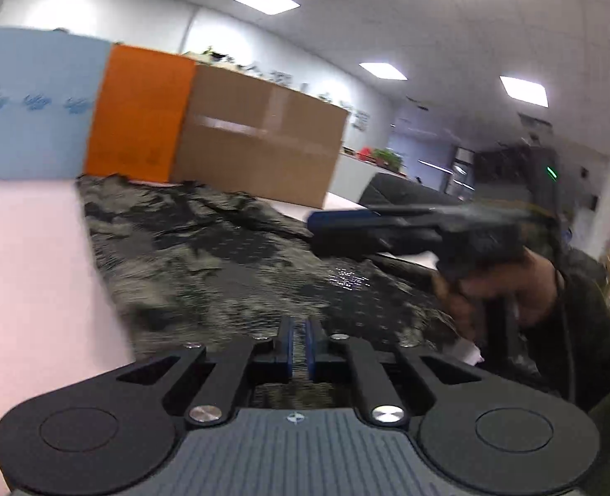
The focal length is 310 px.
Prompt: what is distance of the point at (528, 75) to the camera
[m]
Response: 2.518 m.

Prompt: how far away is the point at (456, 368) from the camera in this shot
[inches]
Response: It's 3.0 in away.

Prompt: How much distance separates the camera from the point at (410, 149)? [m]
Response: 5.839 m or so.

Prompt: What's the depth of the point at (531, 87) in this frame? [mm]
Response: That's 2735 mm.

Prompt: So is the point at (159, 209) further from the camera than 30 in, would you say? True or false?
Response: false

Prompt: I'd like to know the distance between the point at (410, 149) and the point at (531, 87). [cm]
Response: Roughly 318.4 cm in a straight line.

